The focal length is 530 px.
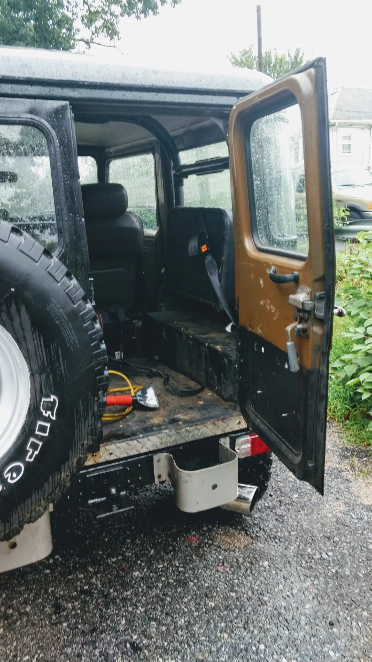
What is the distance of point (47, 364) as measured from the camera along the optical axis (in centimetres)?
182

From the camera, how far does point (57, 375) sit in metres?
1.83

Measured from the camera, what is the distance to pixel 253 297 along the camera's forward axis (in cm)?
241

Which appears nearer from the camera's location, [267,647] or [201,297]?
[267,647]

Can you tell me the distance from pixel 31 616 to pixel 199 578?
0.78 meters

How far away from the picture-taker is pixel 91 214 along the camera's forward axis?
130 inches

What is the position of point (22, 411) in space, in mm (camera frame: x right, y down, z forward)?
(-565, 277, 1843)

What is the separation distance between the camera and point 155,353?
369 cm

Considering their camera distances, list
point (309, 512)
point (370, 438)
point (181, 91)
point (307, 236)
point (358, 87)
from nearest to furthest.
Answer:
point (307, 236), point (181, 91), point (309, 512), point (370, 438), point (358, 87)

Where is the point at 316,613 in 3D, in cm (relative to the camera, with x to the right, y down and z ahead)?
(57, 124, 234)

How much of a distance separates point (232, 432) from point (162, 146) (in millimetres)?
2351

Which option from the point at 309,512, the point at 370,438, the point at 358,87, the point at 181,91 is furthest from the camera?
the point at 358,87

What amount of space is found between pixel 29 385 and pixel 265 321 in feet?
3.37

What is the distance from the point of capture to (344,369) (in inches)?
166

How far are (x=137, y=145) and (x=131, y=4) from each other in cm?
1500

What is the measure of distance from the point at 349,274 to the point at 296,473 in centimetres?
281

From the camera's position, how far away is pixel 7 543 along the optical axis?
205 cm

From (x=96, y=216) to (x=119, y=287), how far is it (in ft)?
2.52

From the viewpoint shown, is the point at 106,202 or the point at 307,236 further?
the point at 106,202

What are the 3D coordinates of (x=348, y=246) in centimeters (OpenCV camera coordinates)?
(203, -105, 666)

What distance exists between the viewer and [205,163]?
11.4 feet

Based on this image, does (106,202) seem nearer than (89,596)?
No

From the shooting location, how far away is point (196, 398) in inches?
114
